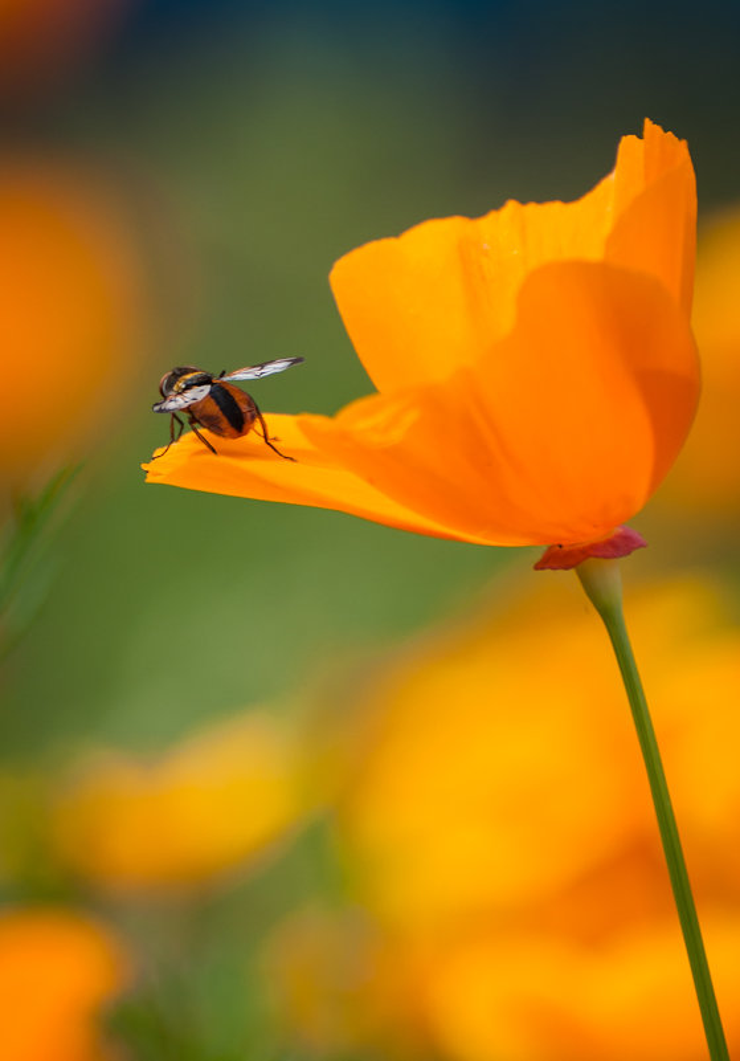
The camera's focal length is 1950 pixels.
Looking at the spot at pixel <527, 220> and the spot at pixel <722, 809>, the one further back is the spot at pixel <722, 809>.
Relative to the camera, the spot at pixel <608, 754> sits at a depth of 21 cm.
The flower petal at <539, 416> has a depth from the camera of 14 cm.
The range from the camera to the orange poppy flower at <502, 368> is 14 cm.
